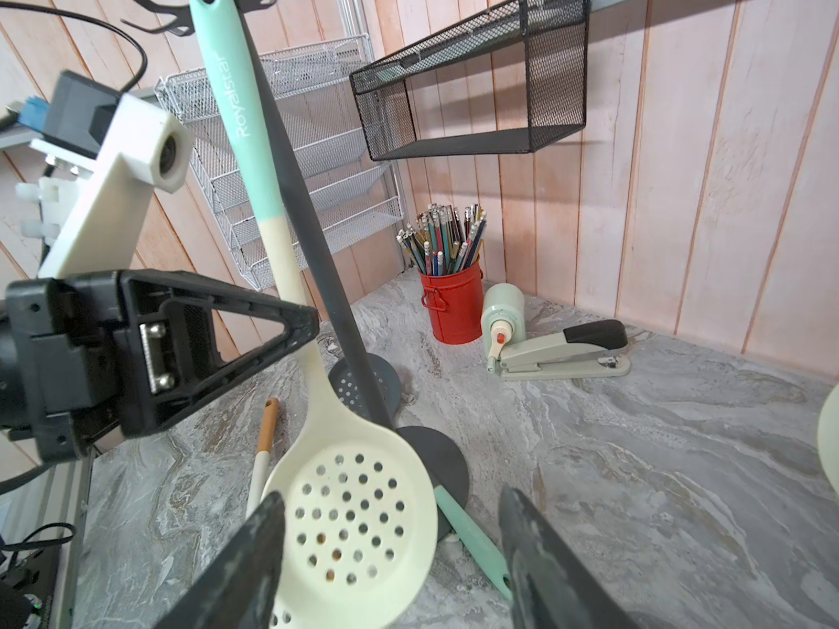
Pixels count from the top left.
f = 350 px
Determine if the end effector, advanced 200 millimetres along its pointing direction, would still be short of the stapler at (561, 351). yes
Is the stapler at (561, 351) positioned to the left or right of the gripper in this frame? right
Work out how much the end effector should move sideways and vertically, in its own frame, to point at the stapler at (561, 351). 202 millimetres right and 151 millimetres down
